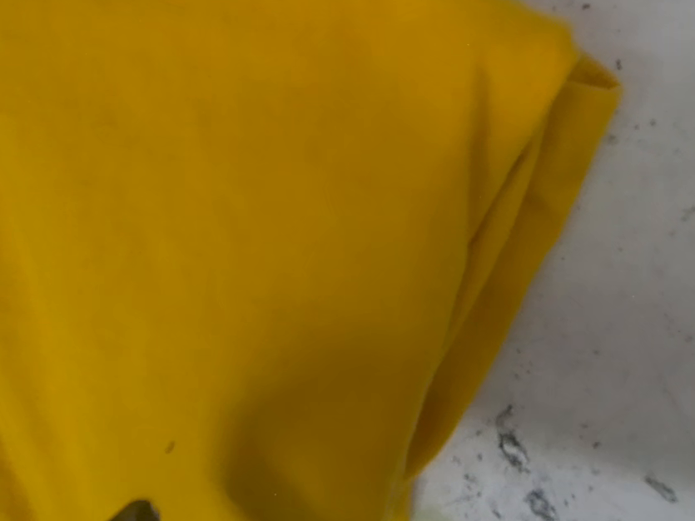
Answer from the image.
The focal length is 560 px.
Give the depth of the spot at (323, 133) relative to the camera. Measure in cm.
10.6 centimetres
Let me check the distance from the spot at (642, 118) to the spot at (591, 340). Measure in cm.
4.7 centimetres
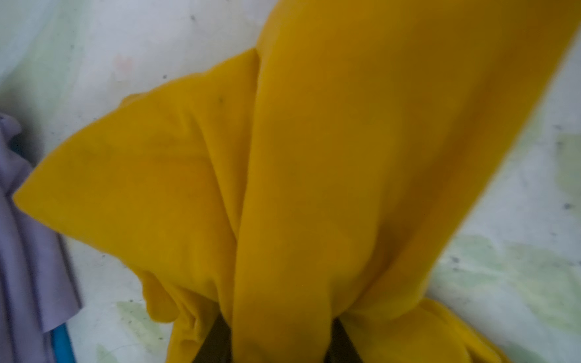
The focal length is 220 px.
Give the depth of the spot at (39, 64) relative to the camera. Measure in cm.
15.2 centimetres
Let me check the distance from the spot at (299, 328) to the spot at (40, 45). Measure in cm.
24.7 centimetres
